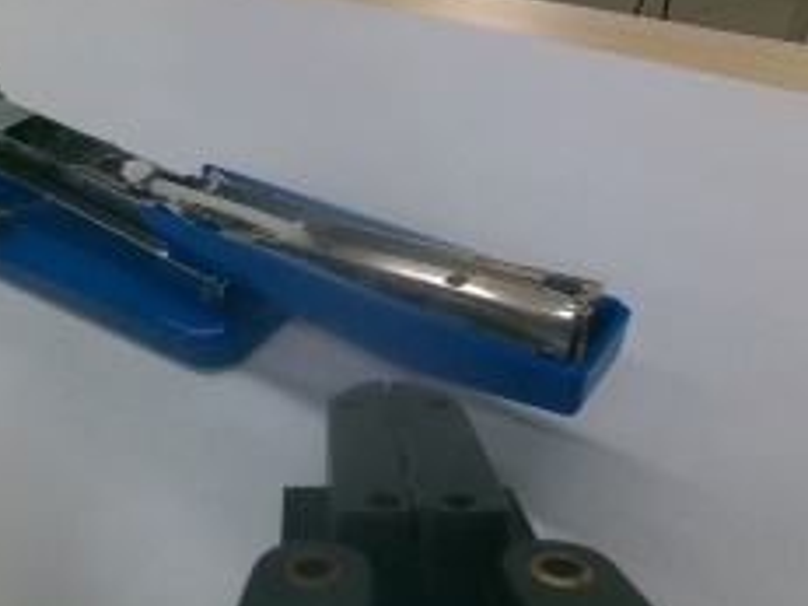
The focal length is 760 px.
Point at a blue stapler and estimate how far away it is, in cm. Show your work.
Position in the image: (194, 257)
Edges: (223, 366), (283, 190)
Size in the image = sqrt((283 - 223)^2 + (366 - 190)^2) = 186 px
Actual size: about 4.5 cm
Depth = focal length * actual size / size in the image = 760 * 4.5 / 186 = 18.4 cm
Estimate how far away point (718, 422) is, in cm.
16.8
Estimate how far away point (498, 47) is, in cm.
31.4
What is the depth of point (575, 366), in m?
0.136
